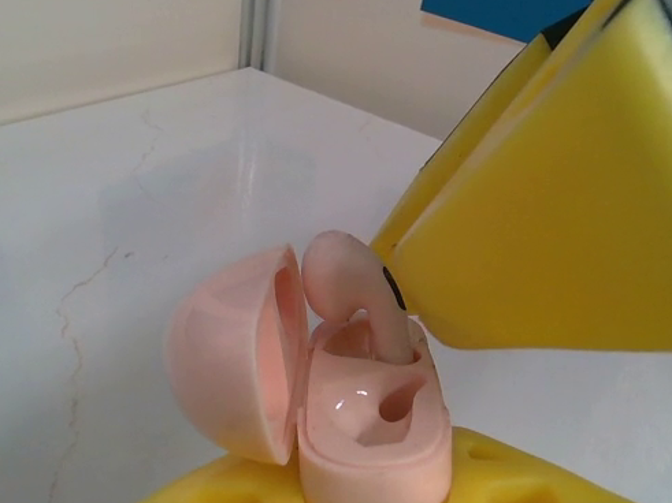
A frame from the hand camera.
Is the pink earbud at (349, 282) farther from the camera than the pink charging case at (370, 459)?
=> Yes
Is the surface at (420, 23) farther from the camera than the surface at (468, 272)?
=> Yes
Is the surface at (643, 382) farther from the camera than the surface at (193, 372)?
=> Yes
